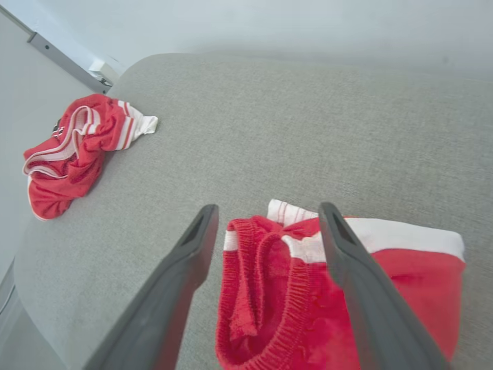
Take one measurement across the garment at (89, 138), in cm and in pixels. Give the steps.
True size ≈ 20.7 cm
Edge pixels: (28, 194), (128, 103)
Apparent size = sqrt((128 - 28)^2 + (194 - 103)^2) = 135 px
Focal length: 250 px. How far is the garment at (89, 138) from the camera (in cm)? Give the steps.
Depth = focal length * true size / apparent size = 250 * 20.7 / 135 = 38.3 cm
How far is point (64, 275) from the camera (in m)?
0.344
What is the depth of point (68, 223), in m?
0.373
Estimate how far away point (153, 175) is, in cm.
32.9
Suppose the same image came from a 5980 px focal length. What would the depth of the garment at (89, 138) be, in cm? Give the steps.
Depth = focal length * true size / apparent size = 5980 * 20.7 / 135 = 916.9 cm
